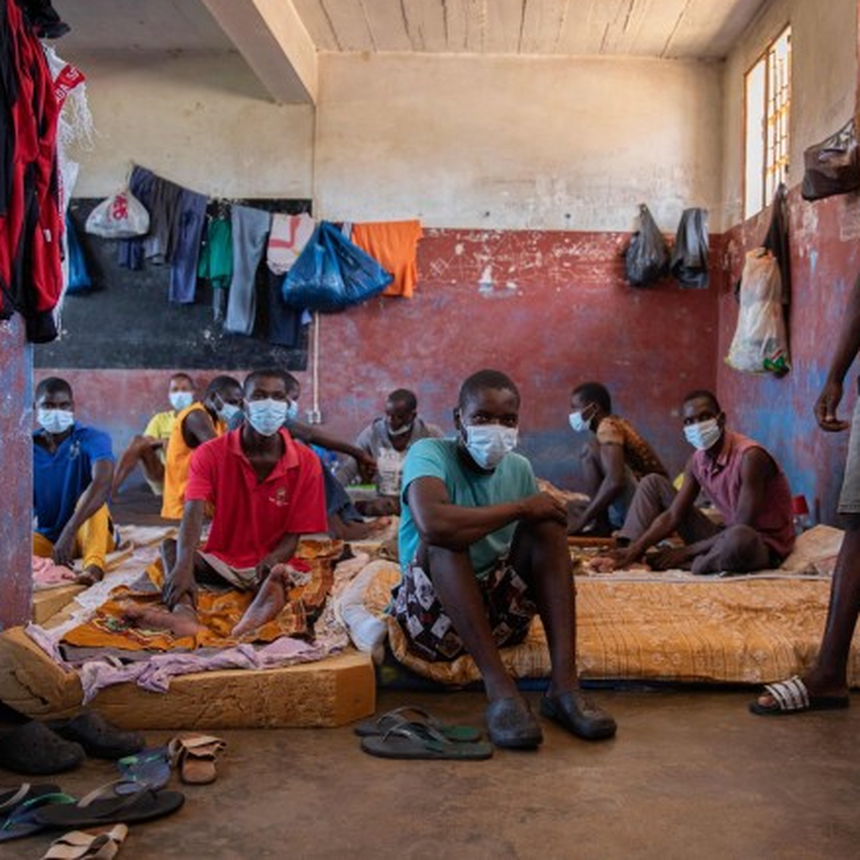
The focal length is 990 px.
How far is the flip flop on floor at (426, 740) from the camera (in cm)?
275.4
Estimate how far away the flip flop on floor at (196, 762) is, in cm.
266.4
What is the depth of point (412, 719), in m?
2.929
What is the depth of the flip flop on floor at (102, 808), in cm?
232.4
